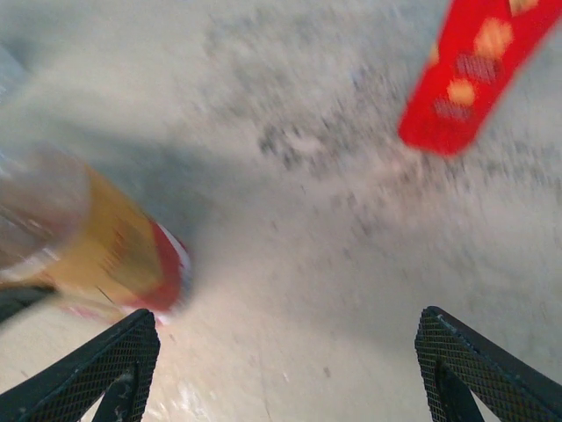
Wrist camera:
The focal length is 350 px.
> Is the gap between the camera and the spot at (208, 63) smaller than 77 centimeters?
yep
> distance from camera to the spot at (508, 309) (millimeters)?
246
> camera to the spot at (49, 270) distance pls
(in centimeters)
13
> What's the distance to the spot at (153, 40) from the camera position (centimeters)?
38
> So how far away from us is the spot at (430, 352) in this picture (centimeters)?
9
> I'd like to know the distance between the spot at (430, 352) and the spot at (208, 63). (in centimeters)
36
